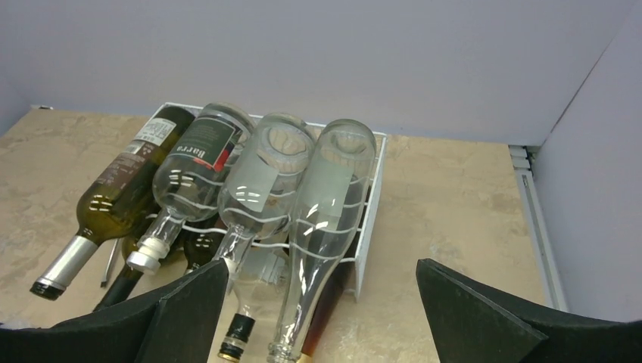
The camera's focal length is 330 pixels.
- Holding the brown label at <126, 165> in place, does the gripper have to shift left to align with it horizontally? (yes/no)
= yes
- Looking at the picture, is the bottle at <114, 207> to the right or to the left of the fingertips?
= left
